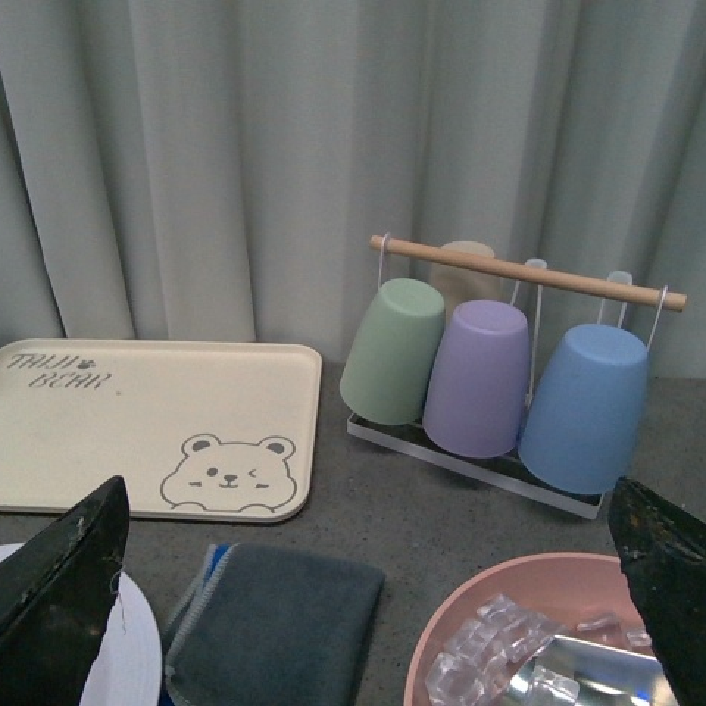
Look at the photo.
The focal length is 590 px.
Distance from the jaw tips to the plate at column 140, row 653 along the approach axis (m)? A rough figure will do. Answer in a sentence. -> The gripper's remaining advance to be level with the plate at column 140, row 653 is 0.13 meters.
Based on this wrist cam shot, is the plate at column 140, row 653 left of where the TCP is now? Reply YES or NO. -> YES
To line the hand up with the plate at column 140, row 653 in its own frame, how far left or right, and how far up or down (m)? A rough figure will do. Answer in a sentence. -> Aligning the claw with the plate at column 140, row 653 in the gripper's frame takes 0.11 meters left and 0.25 meters down.
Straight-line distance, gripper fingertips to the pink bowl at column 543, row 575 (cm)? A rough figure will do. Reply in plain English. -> Straight-line range from the fingertips to the pink bowl at column 543, row 575: 26 centimeters.
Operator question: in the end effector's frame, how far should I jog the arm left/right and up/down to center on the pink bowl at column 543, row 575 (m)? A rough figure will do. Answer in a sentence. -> The sideways and vertical offset from the gripper's axis to the pink bowl at column 543, row 575 is 0.12 meters right and 0.19 meters down.
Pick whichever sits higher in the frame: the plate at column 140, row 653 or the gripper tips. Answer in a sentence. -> The gripper tips are higher in the frame.
